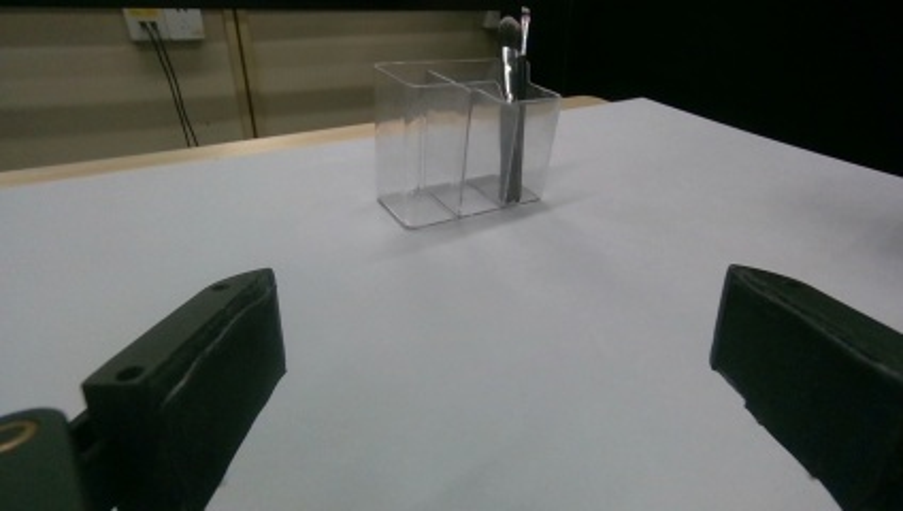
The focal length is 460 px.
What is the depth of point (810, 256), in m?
0.342
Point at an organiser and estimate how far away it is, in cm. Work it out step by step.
Pixel: (446, 147)
Endpoints: (375, 158), (556, 95)
Size in the image = √((556 - 375)² + (158 - 95)²) = 192 px
True size ≈ 13.8 cm
Distance = focal length · true size / size in the image = 460 · 13.8 / 192 = 33.1 cm
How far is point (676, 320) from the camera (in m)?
0.268
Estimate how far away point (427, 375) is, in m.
0.220
